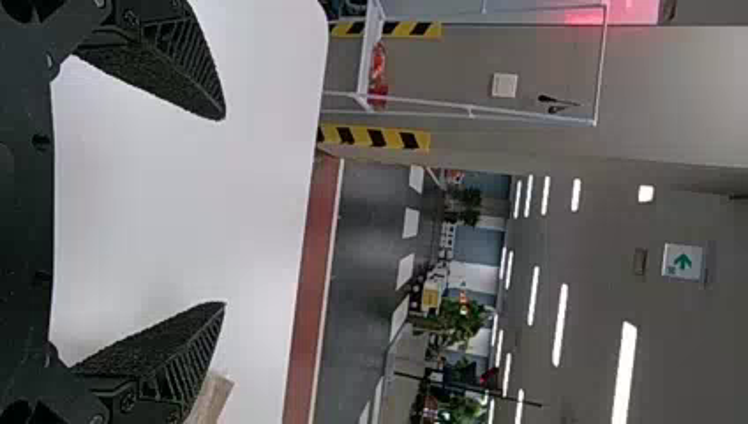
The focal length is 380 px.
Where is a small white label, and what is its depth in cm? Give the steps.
Position in the image: (683, 257)
Opposite edges: (681, 277), (684, 245)
Apparent size = √((684 - 681)² + (277 - 245)²) = 32 px
Real size ≈ 22.1 cm
Depth = focal length · real size / apparent size = 380 · 22.1 / 32 = 262.4 cm
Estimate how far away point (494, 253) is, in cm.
1407.1
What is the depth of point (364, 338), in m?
4.755
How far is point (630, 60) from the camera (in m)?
1.920
